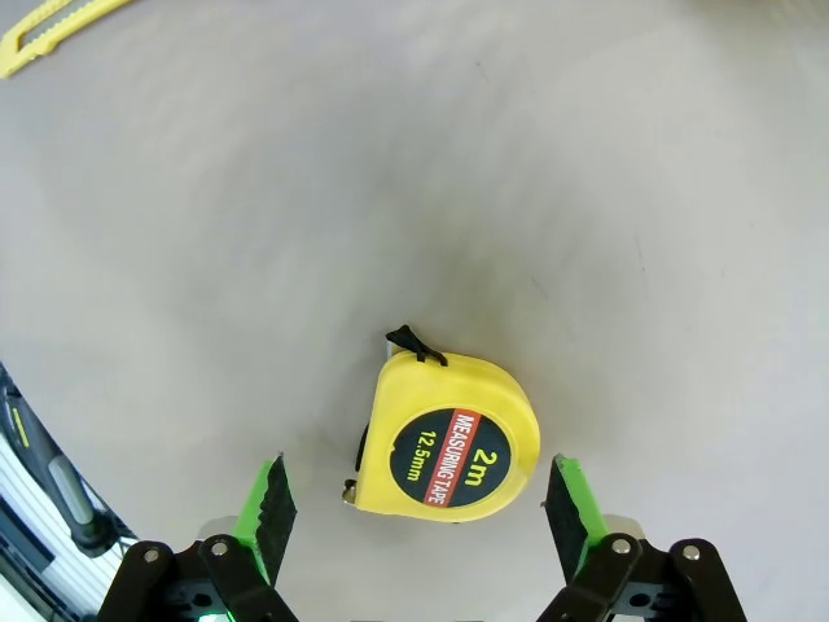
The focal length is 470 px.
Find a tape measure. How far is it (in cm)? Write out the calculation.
Location: (454, 439)
Edge pixels: (371, 414), (536, 460)
Size in the image = √((536 - 371)² + (460 - 414)²) = 171 px
Physical size ≈ 5.6 cm
Depth = focal length × physical size / size in the image = 470 × 5.6 / 171 = 15.4 cm
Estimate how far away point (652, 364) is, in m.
0.156
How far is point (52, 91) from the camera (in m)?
0.133
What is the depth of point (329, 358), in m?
0.162
